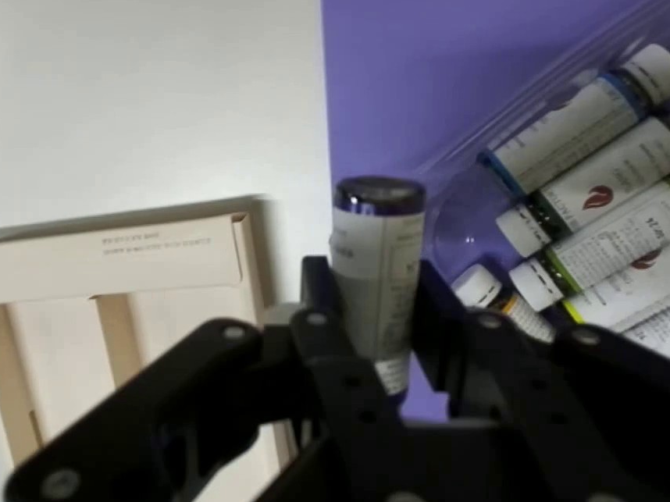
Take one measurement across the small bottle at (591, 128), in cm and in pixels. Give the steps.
True size ≈ 2.2 cm
Opposite edges: (571, 99), (602, 145)
Size in the image = √((602 - 571)² + (145 - 99)²) = 55 px
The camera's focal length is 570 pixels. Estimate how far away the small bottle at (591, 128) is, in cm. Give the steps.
Depth = focal length × true size / size in the image = 570 × 2.2 / 55 = 22.8 cm
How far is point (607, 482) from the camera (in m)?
0.073
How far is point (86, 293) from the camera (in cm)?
31.6
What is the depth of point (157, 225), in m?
0.293
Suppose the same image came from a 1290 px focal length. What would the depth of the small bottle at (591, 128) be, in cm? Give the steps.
Depth = focal length × true size / size in the image = 1290 × 2.2 / 55 = 51.6 cm
